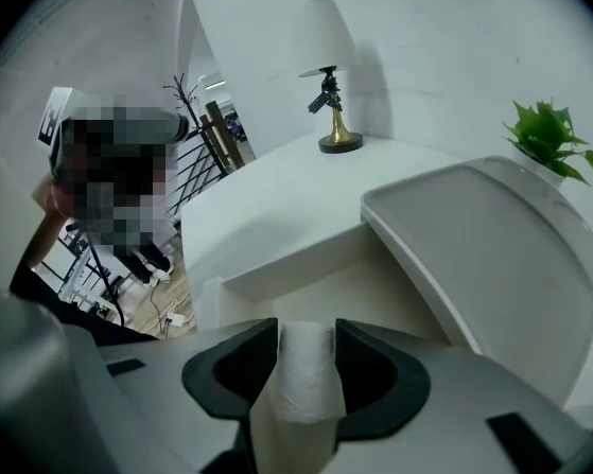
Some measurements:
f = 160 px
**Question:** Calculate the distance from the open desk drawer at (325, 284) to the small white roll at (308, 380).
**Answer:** 97 mm

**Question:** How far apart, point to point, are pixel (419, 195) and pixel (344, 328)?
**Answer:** 113 mm

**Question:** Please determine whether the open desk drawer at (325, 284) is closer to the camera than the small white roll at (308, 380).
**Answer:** no

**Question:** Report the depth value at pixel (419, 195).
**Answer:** 105 mm

